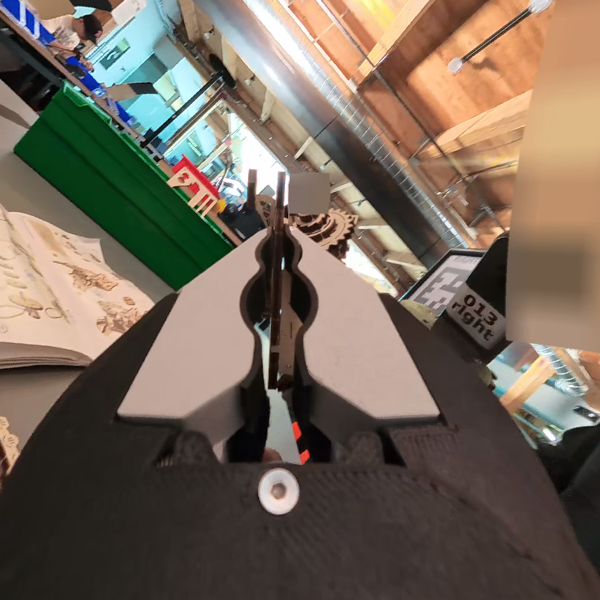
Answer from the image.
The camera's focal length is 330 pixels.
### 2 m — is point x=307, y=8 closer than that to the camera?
no

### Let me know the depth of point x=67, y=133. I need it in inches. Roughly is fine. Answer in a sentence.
Relative to the camera, point x=67, y=133 sits at a depth of 14 in.

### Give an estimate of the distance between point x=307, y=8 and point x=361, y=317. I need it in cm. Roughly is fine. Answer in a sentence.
Between point x=307, y=8 and point x=361, y=317, the distance is 491 cm.

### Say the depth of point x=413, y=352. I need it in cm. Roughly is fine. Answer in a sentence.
The camera is separated from point x=413, y=352 by 8 cm.

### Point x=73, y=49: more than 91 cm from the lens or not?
yes

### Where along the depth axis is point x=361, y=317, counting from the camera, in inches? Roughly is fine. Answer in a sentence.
The depth of point x=361, y=317 is 3 in.

